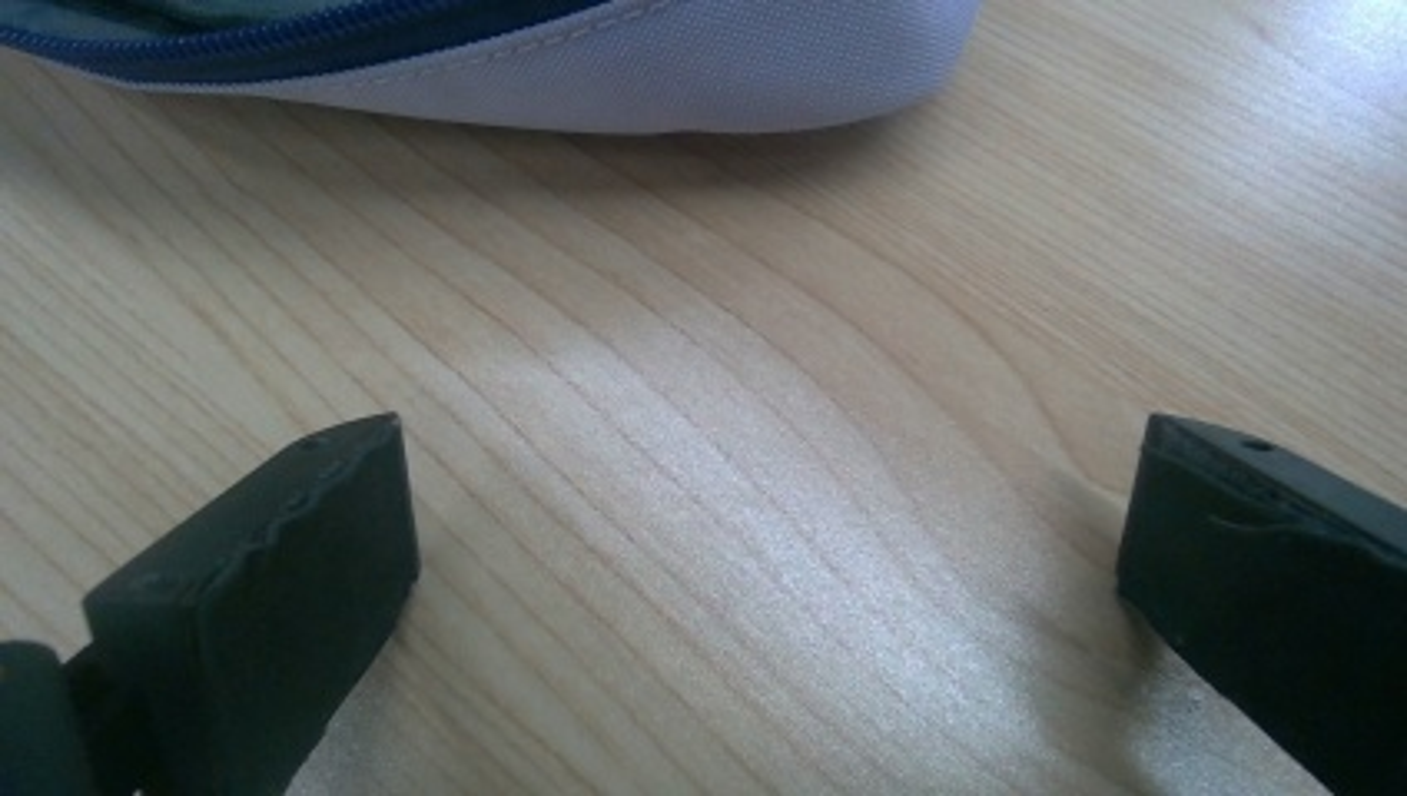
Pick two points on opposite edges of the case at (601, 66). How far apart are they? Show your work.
True size ≈ 12.8 cm
Edge pixels: (71, 66), (954, 66)
Apparent size = 954 - 71 = 883 px
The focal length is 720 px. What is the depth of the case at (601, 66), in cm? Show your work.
Depth = focal length × true size / apparent size = 720 × 12.8 / 883 = 10.4 cm
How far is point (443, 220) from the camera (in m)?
0.12
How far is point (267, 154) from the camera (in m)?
0.13
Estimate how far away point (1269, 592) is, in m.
0.07
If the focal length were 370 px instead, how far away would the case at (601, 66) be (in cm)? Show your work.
Depth = focal length × true size / apparent size = 370 × 12.8 / 883 = 5.4 cm
